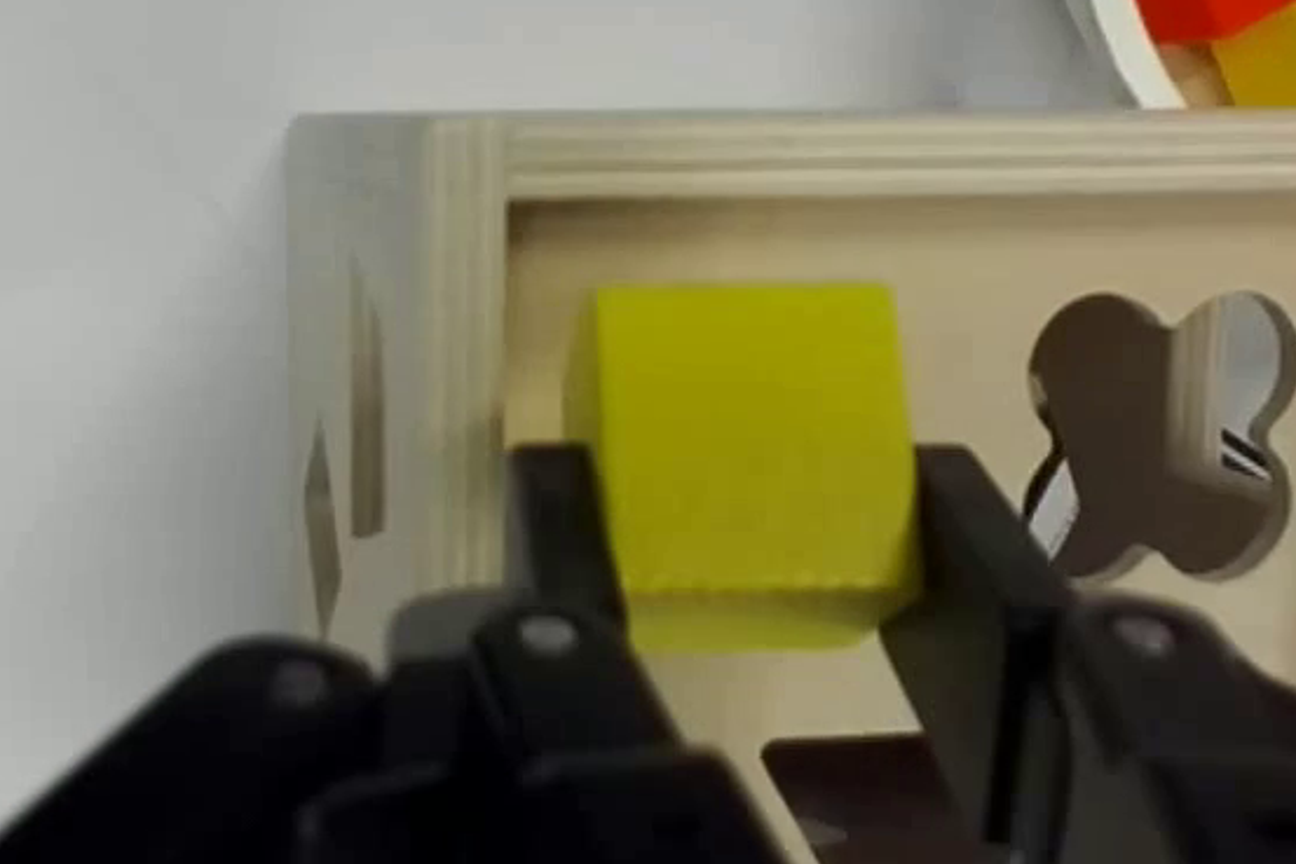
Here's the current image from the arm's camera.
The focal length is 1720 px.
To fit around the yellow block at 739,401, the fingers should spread 3 cm.
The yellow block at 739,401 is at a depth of 16 cm.
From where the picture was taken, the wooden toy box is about 18 cm away.
